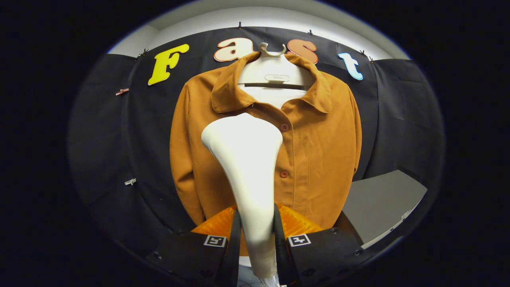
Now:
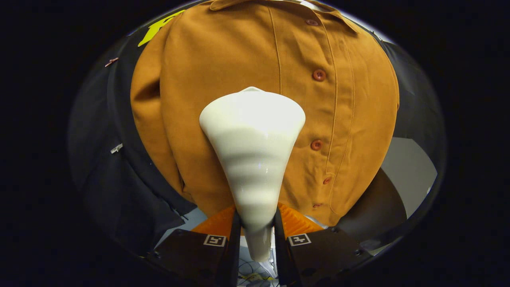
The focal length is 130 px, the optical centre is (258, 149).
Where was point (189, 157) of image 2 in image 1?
[214, 214]
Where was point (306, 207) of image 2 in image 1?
hidden
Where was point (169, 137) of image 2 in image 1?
[203, 204]
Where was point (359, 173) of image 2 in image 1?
[322, 220]
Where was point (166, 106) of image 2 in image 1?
[202, 191]
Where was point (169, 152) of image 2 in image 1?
[201, 210]
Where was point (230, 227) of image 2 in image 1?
on the gripper
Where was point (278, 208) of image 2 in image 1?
on the gripper
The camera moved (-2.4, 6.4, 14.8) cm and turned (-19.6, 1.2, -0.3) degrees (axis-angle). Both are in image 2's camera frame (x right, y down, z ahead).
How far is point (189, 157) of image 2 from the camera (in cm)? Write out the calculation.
Match in image 1: (214, 214)
Lens distortion: too large to triangulate
Depth ≈ 13.3 cm
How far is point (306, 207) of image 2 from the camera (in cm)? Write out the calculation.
Match in image 1: hidden, so can't triangulate
Depth ≈ 20.0 cm
